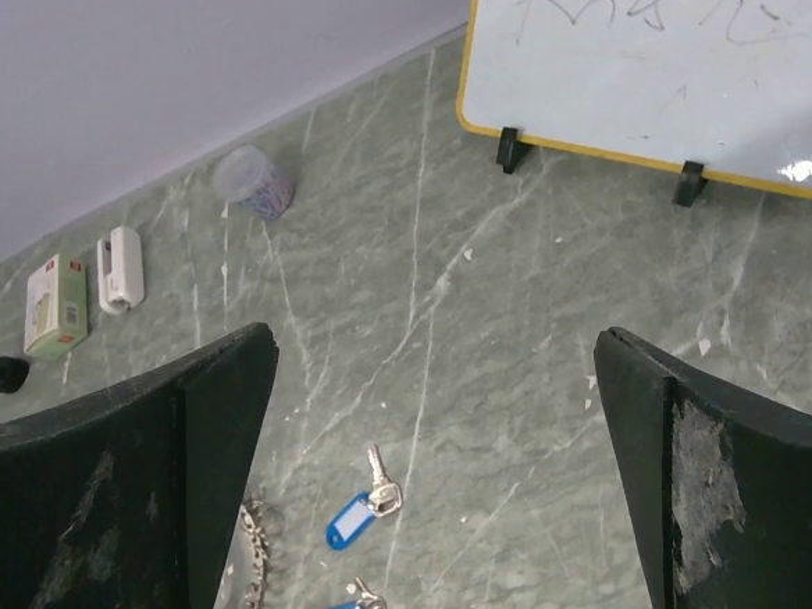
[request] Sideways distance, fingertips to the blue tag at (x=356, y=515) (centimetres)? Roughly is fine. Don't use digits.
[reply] seven centimetres to the left
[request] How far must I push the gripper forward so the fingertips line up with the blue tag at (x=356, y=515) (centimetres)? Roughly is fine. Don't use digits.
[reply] four centimetres
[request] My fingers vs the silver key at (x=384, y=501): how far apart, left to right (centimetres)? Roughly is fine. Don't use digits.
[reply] five centimetres to the left
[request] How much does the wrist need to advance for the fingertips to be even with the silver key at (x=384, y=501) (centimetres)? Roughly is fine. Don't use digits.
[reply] four centimetres
